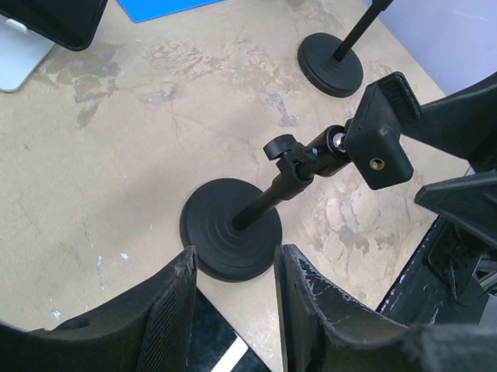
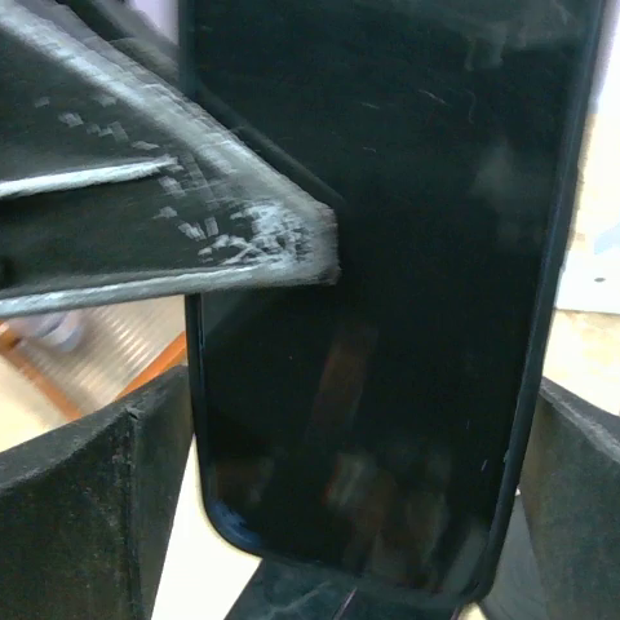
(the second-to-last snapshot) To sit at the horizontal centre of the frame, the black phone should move right.
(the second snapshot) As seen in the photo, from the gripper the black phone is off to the right.
